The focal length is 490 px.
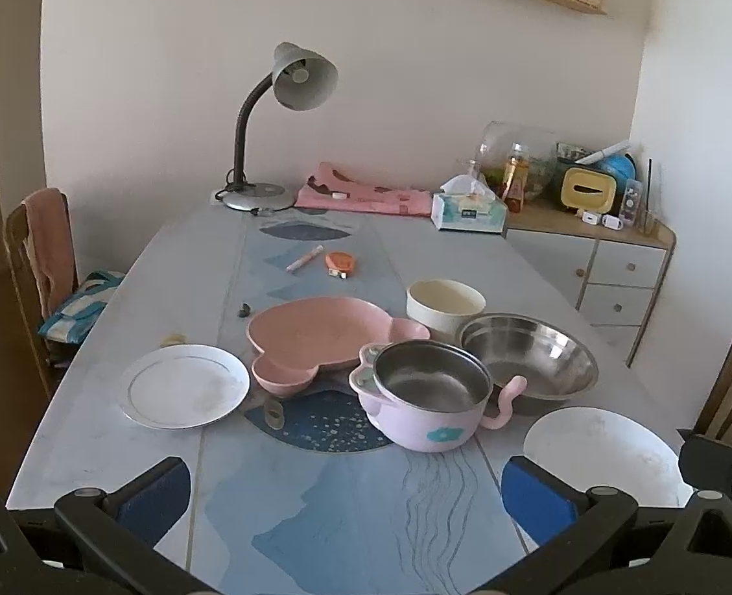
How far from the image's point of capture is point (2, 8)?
1.749m

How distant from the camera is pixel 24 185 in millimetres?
2250

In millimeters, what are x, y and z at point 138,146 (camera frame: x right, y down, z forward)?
(-644, -446, 1240)

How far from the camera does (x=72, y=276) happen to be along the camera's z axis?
47.76 inches

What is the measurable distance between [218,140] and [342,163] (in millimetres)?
361

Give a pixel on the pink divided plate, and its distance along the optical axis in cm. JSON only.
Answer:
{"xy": [320, 337], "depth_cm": 64.9}

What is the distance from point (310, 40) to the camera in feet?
3.923

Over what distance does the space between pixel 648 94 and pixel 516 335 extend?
4.124ft

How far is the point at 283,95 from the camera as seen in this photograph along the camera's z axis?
96.6cm

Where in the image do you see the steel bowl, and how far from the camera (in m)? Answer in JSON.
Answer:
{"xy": [531, 360], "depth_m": 0.637}

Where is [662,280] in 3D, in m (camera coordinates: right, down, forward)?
(0.935, -0.074, 1.325)

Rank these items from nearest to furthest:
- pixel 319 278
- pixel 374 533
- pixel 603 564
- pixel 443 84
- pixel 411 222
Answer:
pixel 603 564, pixel 374 533, pixel 319 278, pixel 411 222, pixel 443 84

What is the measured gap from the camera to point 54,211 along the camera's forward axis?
1.131 m

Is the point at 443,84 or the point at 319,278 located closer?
the point at 319,278

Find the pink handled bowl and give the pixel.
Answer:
(426,400)

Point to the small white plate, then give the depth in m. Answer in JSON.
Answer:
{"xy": [185, 386], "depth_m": 0.530}

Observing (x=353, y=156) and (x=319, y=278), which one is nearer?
(x=319, y=278)

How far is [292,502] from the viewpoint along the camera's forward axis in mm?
402

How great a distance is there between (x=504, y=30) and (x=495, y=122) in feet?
0.997

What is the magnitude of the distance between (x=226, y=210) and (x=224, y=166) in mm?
261

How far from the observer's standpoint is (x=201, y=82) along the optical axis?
119.6 cm

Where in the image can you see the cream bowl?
[445,304]
